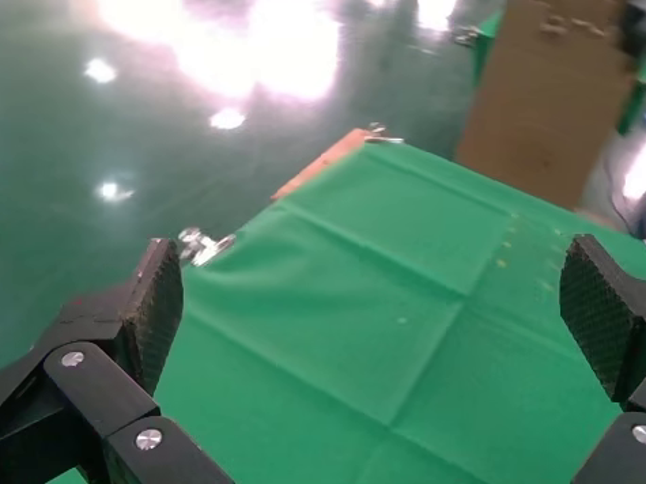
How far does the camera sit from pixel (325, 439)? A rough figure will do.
0.62 m
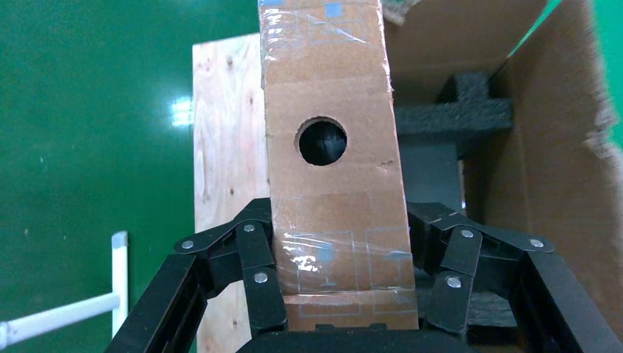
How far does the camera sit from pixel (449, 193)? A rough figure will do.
0.47 m
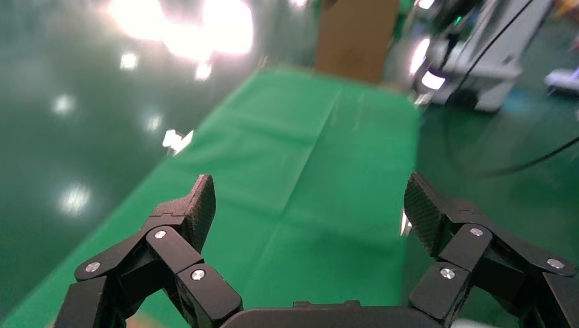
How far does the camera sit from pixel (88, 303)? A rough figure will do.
0.08 m
